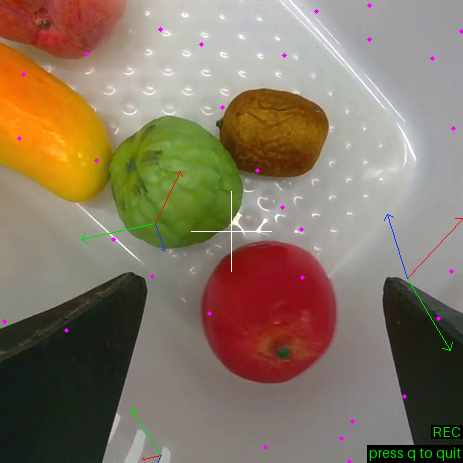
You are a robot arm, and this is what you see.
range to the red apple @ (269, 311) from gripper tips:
0.05 m
